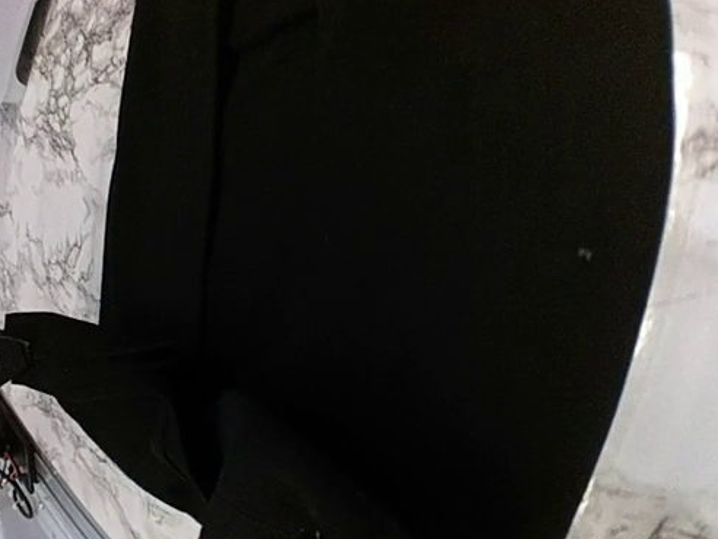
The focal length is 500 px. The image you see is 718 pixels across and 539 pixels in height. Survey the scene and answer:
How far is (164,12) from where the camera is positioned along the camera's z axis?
0.238m

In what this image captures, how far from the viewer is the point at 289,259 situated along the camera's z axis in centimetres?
19.9

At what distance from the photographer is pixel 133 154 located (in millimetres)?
262

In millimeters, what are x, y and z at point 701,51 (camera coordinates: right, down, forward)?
(100, -63, 114)

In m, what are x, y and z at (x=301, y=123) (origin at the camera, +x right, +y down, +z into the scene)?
(-0.022, -0.058, 0.194)

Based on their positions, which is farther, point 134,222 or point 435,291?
point 134,222

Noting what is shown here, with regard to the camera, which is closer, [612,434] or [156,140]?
[612,434]

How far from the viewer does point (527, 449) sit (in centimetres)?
14.3

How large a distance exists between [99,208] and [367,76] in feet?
0.739

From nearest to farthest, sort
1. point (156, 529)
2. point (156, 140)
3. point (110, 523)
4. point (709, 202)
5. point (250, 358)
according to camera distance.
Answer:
point (709, 202) < point (250, 358) < point (156, 140) < point (156, 529) < point (110, 523)

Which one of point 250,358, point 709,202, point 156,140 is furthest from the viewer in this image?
point 156,140

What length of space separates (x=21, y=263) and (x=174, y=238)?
30.5 centimetres

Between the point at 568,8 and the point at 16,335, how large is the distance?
277 mm

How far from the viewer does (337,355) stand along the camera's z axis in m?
0.184

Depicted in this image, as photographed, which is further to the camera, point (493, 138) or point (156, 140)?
point (156, 140)

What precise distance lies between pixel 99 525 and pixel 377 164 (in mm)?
370

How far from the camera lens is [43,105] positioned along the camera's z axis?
39.2 centimetres

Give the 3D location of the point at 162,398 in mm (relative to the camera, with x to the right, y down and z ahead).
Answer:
(-90, 59, 215)

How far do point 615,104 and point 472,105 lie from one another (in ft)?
0.147

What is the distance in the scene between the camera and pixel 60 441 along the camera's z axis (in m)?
0.379

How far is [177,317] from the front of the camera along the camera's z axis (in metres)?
0.243

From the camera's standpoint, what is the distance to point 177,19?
0.755ft

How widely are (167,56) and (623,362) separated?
24.9 cm
